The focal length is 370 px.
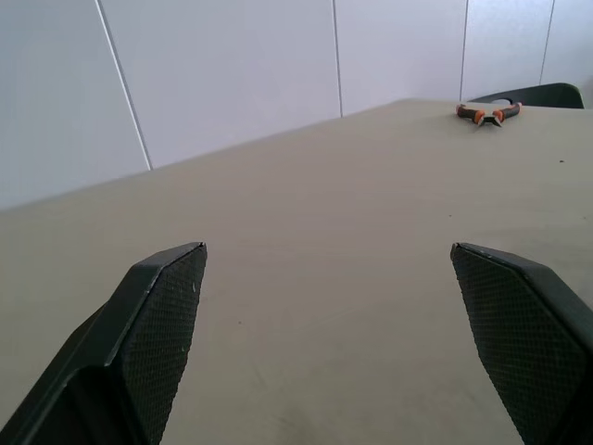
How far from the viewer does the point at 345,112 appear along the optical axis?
0.806 metres

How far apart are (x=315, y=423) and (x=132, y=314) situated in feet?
0.415

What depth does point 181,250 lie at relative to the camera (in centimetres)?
9.4

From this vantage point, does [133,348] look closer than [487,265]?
Yes

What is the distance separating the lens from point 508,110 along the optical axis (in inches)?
23.85

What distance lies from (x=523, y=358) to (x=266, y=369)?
14.3 centimetres

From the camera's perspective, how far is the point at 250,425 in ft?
0.534

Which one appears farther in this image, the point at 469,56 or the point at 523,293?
the point at 469,56

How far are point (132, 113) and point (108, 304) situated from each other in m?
0.589

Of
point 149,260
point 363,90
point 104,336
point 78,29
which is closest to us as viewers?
point 104,336

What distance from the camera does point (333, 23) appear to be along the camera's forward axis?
28.58 inches

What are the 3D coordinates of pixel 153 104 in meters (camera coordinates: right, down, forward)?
(-0.235, -0.197, 0.584)

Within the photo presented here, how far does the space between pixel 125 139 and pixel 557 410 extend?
63.3 centimetres

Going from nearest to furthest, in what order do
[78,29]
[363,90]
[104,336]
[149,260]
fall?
[104,336], [149,260], [78,29], [363,90]

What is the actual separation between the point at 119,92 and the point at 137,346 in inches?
23.39

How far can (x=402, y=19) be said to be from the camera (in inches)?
31.77

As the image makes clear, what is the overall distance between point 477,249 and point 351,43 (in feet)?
2.556

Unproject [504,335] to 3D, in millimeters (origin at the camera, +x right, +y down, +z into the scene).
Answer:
(44, 24, 77)

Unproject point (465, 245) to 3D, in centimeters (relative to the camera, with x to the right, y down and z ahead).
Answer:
(4.7, 0.6, 10.1)

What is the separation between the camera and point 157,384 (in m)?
0.069

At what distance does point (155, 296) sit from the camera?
70mm

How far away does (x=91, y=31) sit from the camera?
50.8cm
